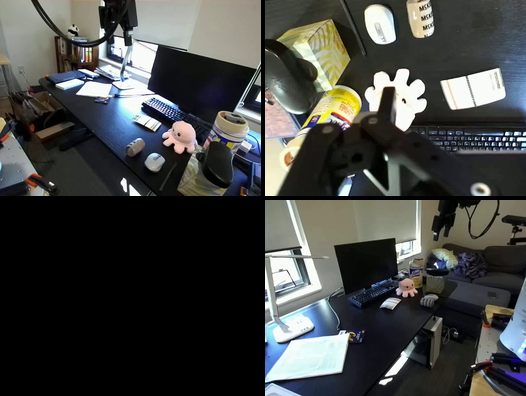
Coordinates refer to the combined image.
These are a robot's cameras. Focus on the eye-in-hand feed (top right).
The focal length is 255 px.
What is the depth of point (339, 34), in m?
0.610
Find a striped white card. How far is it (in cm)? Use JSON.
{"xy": [473, 88], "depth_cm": 65.4}
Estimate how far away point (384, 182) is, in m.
0.105
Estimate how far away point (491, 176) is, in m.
0.084
